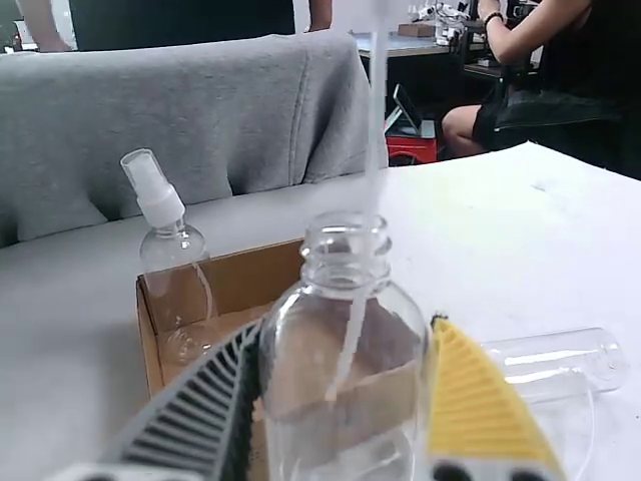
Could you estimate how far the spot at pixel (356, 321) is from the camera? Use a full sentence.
From where the picture was taken, the spot at pixel (356, 321) is about 104 millimeters away.
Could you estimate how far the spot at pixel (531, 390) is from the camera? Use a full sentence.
From where the picture was taken, the spot at pixel (531, 390) is about 279 millimeters away.
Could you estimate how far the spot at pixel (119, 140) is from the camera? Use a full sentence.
From where the picture was taken, the spot at pixel (119, 140) is about 428 millimeters away.
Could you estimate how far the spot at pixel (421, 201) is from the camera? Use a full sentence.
From where the picture was taken, the spot at pixel (421, 201) is about 509 millimeters away.
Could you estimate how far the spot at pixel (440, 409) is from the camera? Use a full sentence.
From where the picture was taken, the spot at pixel (440, 409) is about 93 millimeters away.
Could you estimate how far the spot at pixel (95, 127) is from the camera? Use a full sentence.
From where the picture was taken, the spot at pixel (95, 127) is about 409 millimeters away.
